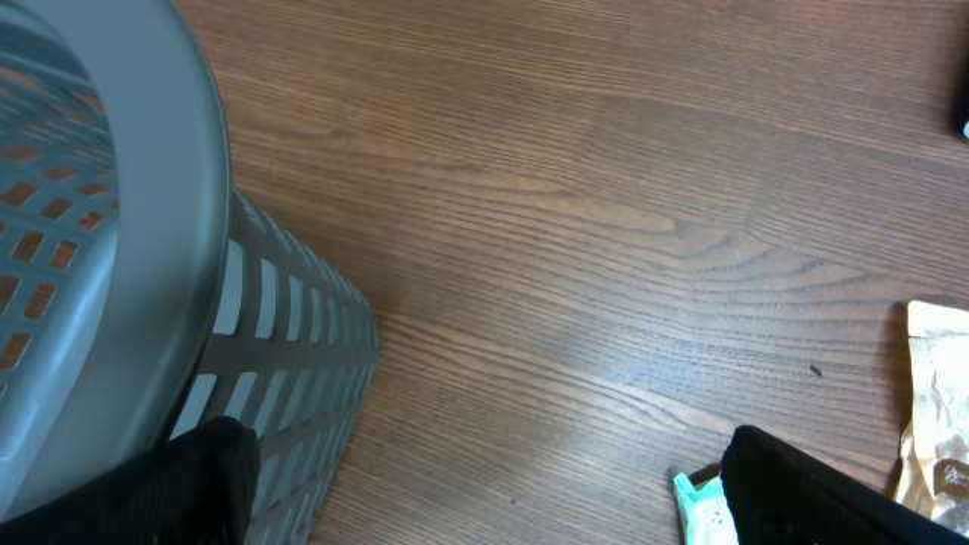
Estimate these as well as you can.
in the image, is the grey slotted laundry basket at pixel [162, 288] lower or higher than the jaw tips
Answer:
The grey slotted laundry basket at pixel [162, 288] is higher in the image.
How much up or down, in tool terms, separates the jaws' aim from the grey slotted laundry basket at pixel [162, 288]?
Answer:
The grey slotted laundry basket at pixel [162, 288] is 0.034 m up.
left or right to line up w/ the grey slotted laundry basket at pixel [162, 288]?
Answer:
Left, no doubt.
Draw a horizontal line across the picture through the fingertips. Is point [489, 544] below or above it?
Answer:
Point [489, 544] appears below the fingertips in the picture.
